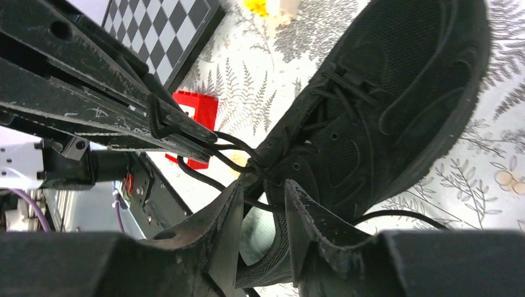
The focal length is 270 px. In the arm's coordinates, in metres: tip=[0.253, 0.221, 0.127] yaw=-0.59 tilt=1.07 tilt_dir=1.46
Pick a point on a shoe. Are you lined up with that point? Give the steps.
Shoe: at (374, 120)
Spot straight below the gripper: (353, 172)
Error right in the image ≈ 0.043 m
Error up in the image ≈ 0.037 m
Image right, in the arm's axes = (cos(yaw), sin(yaw)) = (cos(-0.59), sin(-0.59)) = (0.831, -0.556)
Image up, in the arm's axes = (-sin(yaw), cos(yaw)) = (0.556, 0.831)
Move = error right * image right + error up * image up = 0.043 * (0.831, -0.556) + 0.037 * (0.556, 0.831) = (0.056, 0.007) m
New position = tip + move = (0.253, 0.221) + (0.056, 0.007) = (0.309, 0.228) m
Distance to move = sqrt(0.056^2 + 0.007^2) = 0.056 m
Lined up (within 0.02 m)? 0.056 >= 0.02, so no
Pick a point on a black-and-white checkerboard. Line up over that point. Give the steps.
Black-and-white checkerboard: at (164, 28)
Spot straight below the gripper: (353, 172)
Error right in the image ≈ -0.285 m
Error up in the image ≈ 0.215 m
Image right, in the arm's axes = (cos(yaw), sin(yaw)) = (cos(-0.59), sin(-0.59)) = (0.831, -0.556)
Image up, in the arm's axes = (-sin(yaw), cos(yaw)) = (0.556, 0.831)
Move = error right * image right + error up * image up = -0.285 * (0.831, -0.556) + 0.215 * (0.556, 0.831) = (-0.117, 0.337) m
New position = tip + move = (0.253, 0.221) + (-0.117, 0.337) = (0.136, 0.558) m
Distance to move = sqrt((-0.117)^2 + 0.337^2) = 0.357 m
Lined up to begin with (within 0.02 m)? 0.357 >= 0.02, so no
